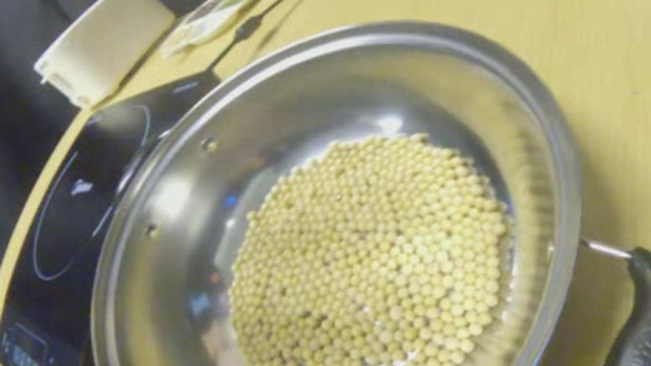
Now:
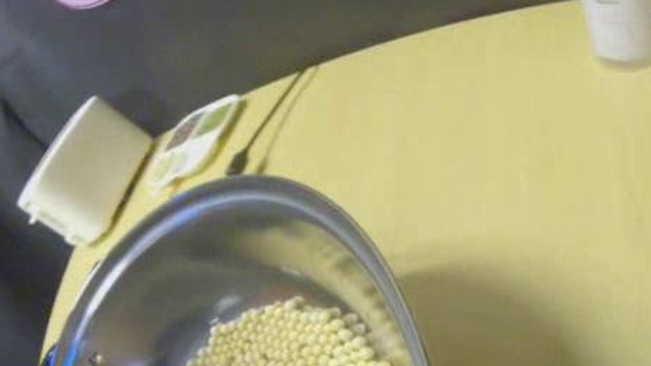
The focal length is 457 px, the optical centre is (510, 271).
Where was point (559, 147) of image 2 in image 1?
[563, 34]
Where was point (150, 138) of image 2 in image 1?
[173, 15]
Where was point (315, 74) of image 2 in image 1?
out of view
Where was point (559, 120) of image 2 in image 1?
[569, 13]
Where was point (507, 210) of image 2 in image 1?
hidden
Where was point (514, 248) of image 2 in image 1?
hidden
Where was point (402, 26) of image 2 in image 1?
out of view
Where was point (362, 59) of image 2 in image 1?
out of view
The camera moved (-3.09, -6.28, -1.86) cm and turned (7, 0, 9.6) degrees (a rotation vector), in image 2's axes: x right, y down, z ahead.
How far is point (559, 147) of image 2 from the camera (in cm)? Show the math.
Same point in image 1: (563, 34)
Lens distortion: too large to triangulate
Depth by eye ≈ 36.0 cm
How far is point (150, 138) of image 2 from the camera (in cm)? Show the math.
Same point in image 1: (173, 15)
Lens distortion: too large to triangulate
Depth by eye ≈ 56.2 cm
